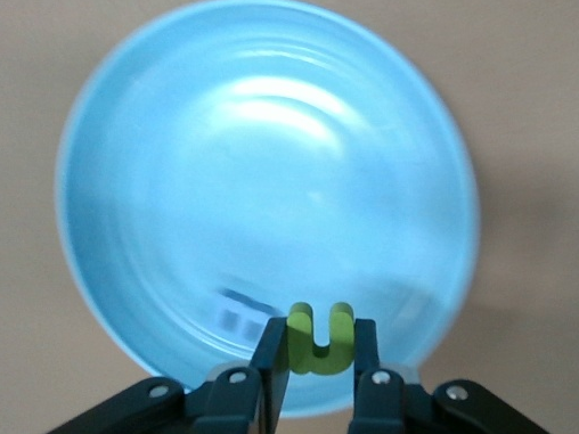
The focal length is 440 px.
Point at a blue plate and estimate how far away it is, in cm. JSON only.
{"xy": [259, 161], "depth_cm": 22.1}
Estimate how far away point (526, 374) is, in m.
0.225
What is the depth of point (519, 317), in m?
0.221
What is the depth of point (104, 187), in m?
0.226
